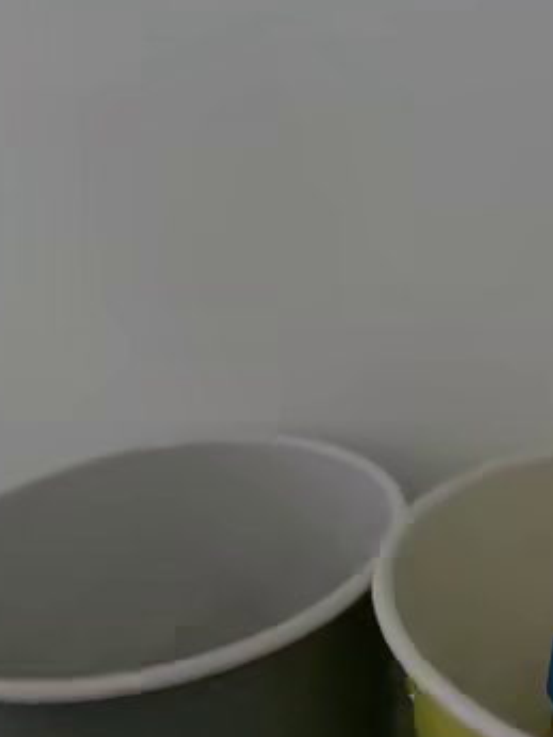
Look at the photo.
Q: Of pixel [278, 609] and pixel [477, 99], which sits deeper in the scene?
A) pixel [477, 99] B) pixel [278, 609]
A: B
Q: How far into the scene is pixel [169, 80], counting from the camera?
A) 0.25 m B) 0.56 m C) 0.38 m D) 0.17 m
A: C
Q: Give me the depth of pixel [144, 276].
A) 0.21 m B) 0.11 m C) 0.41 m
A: C
